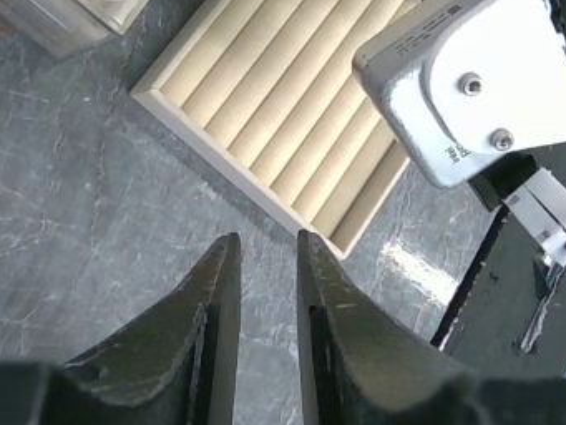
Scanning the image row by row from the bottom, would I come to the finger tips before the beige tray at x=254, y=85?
Yes.
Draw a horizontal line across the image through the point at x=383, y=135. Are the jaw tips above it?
No.
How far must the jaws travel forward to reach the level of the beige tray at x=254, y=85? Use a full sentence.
Depth-wise, along the approach, the beige tray at x=254, y=85 lies in front of the fingers by 0.153 m.
